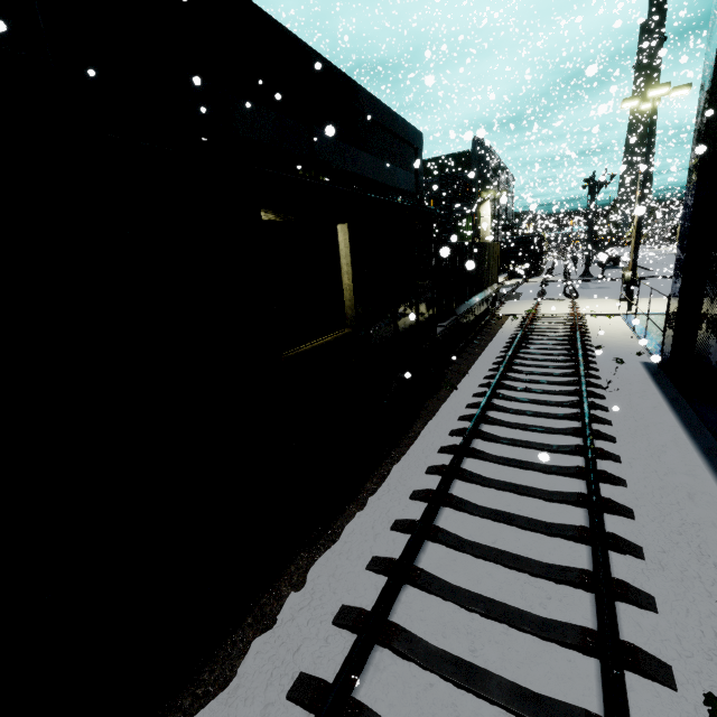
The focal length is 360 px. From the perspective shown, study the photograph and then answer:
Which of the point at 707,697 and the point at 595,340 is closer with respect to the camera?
the point at 707,697

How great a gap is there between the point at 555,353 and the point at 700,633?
10216 millimetres

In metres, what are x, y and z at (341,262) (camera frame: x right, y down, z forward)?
(-0.54, -2.97, 11.12)

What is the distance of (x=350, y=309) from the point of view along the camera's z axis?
11422 mm

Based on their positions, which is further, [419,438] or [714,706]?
[419,438]

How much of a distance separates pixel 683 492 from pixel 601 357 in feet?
24.6

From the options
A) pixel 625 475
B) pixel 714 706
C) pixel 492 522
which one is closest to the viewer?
pixel 714 706

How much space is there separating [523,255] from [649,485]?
41284 millimetres

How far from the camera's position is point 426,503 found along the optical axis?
5660 mm

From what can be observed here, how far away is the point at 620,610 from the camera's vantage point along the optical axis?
377 cm

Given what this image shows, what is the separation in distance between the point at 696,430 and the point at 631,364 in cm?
463

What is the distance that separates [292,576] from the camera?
4.66 m

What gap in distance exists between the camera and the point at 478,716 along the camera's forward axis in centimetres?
305

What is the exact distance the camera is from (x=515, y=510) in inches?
212

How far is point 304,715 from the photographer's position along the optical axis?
3131 mm

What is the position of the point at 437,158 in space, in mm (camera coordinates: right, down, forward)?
(9597, -24300, 43562)

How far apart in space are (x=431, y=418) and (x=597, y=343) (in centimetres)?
912

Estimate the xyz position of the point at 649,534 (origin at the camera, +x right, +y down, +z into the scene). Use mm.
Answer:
(3836, 2328, 4730)

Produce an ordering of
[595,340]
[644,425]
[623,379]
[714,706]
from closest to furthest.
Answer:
1. [714,706]
2. [644,425]
3. [623,379]
4. [595,340]

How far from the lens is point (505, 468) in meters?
6.44

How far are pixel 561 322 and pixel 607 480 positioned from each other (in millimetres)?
13893

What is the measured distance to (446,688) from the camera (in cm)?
326

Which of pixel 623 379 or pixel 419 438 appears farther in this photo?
pixel 623 379
